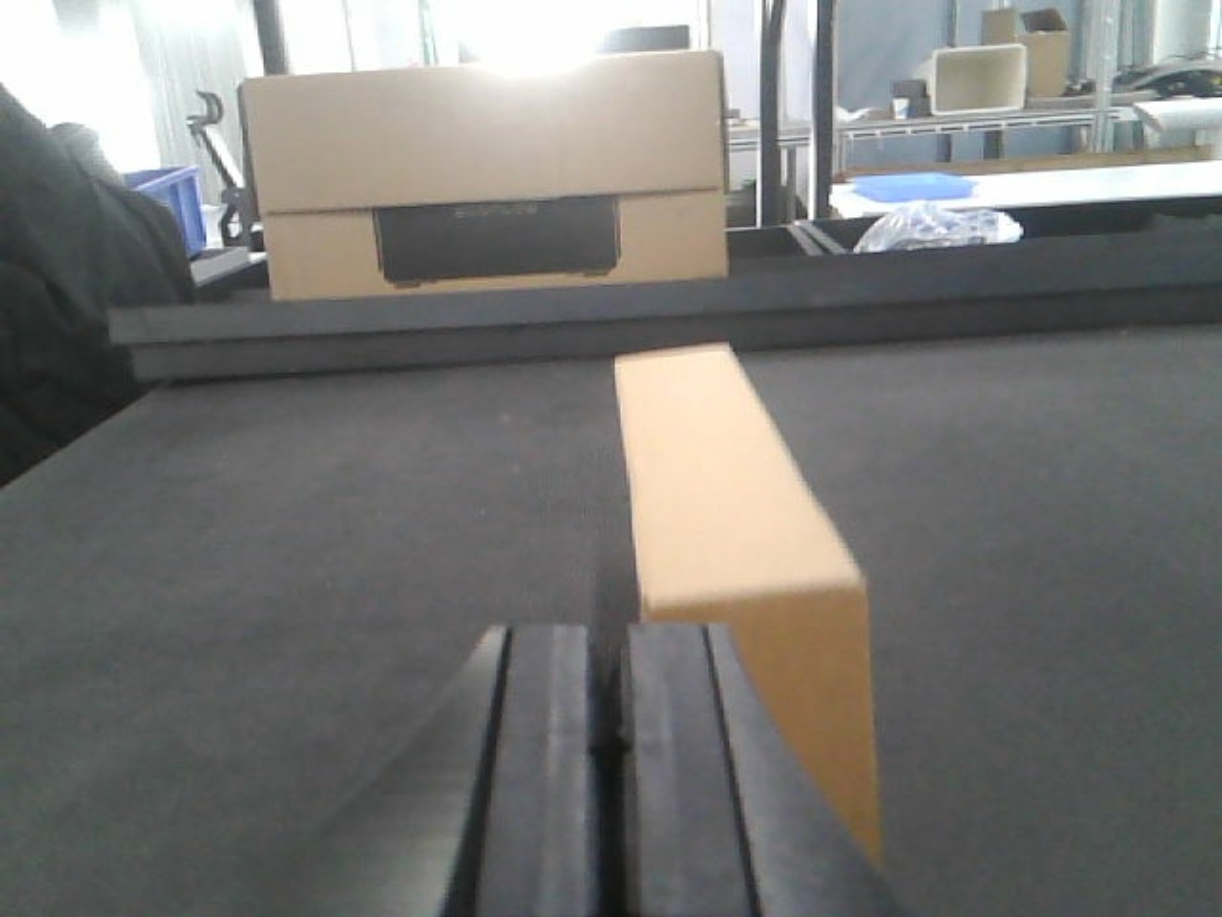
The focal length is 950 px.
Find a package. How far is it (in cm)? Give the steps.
Location: (417, 180)
Endpoints: (258, 191), (723, 162)
Size in the image = sqrt((723 - 258)^2 + (191 - 162)^2) = 466 px
Real size ≈ 47.2 cm
Distance = focal length * real size / size in the image = 950 * 47.2 / 466 = 96.2 cm
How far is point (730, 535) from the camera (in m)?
0.261
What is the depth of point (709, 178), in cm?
95.4
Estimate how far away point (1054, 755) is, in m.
0.391
